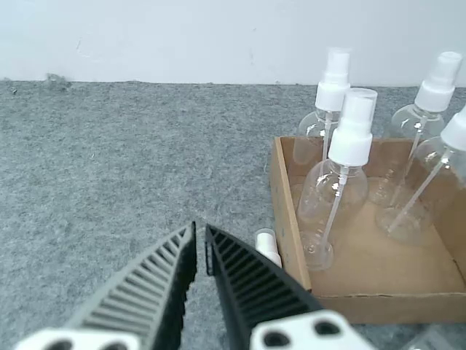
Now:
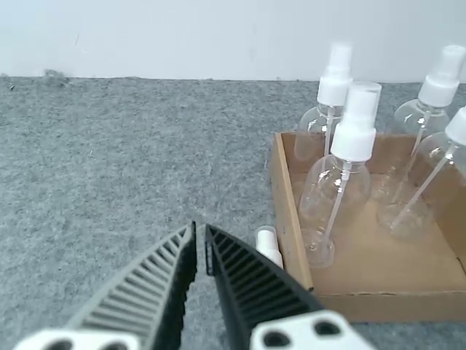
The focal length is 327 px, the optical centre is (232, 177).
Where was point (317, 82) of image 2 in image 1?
[315, 86]
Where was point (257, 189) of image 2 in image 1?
[256, 192]
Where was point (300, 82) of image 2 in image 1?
[299, 86]
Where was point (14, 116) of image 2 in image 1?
[17, 120]
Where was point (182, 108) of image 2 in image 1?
[182, 112]
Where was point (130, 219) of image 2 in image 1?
[131, 222]
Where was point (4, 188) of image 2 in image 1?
[7, 191]
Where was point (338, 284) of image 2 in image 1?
[337, 286]
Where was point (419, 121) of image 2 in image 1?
[416, 126]
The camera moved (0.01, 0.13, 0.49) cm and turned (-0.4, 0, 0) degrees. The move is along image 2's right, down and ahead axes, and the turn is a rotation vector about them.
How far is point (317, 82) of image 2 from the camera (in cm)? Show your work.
Match in image 1: (315, 86)
Lens distortion: small
With the camera's turn undone = (315, 86) rotated by (0.4, 0, 0) degrees = (315, 84)
Shift in x = 315 - 317 = -2 px, too small to triangulate
Estimated depth ≈ 52.8 cm
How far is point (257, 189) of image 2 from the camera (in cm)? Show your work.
Match in image 1: (256, 192)
Lens distortion: small
With the camera's turn undone = (256, 192) rotated by (0.4, 0, 0) degrees = (256, 190)
Shift in x = 256 - 257 = -1 px, too small to triangulate
Estimated depth ≈ 35.2 cm
